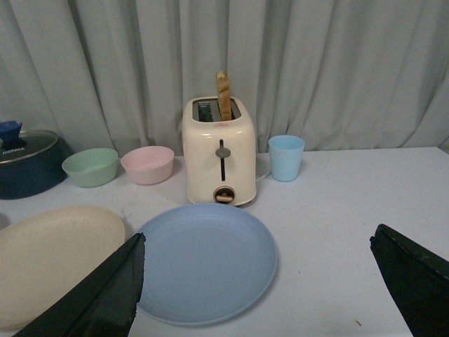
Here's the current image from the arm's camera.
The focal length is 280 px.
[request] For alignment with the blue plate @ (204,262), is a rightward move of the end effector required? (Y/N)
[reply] N
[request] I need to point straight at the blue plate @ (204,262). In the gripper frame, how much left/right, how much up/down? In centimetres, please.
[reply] left 3.9 cm / down 26.1 cm
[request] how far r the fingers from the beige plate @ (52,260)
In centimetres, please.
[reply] about 44.7 cm
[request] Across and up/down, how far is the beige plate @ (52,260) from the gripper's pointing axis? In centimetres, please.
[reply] left 27.7 cm / down 26.7 cm
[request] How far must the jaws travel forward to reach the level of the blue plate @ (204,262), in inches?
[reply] about 8.7 in
